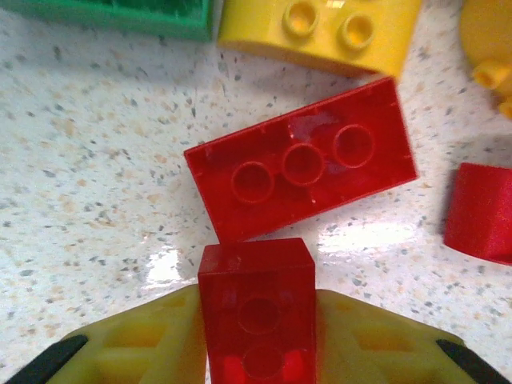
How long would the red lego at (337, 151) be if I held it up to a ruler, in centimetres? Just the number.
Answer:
6.3
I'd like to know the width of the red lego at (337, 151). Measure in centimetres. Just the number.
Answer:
3.1
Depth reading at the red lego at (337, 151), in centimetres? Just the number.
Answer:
9.3
